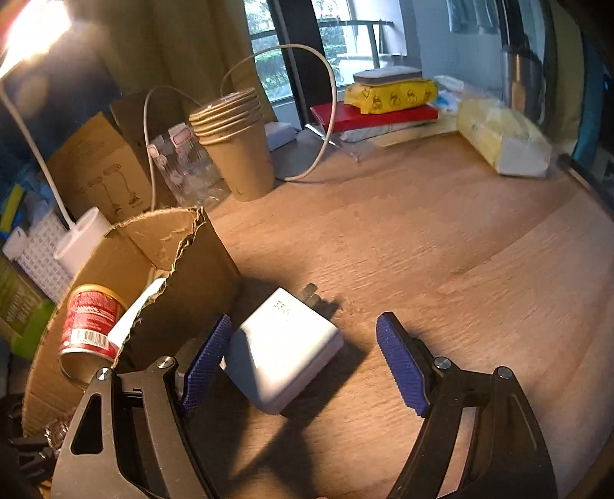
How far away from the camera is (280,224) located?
21.5 centimetres

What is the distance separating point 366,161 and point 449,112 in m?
0.200

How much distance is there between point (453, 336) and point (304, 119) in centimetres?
48.8

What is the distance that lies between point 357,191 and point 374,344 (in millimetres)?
149

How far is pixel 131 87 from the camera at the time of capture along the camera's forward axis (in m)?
0.216

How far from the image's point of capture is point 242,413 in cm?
11.1

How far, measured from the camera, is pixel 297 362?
10.2cm

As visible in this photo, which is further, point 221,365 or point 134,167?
point 134,167

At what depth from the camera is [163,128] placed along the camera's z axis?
0.272m

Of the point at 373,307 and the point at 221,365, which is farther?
the point at 373,307

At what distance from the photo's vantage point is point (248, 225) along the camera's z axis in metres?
0.227

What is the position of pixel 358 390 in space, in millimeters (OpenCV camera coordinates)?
(30, 75, 109)

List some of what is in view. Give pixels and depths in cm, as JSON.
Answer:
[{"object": "white charger", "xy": [284, 347], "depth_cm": 10.9}, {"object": "table", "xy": [441, 269], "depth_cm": 14.4}]

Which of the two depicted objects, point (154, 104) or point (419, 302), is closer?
point (419, 302)

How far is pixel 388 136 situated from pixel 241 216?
22.0 cm

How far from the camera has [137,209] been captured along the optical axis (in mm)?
256

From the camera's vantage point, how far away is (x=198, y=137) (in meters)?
0.206

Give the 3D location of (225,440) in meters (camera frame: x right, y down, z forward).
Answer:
(-0.045, 0.111, 0.099)
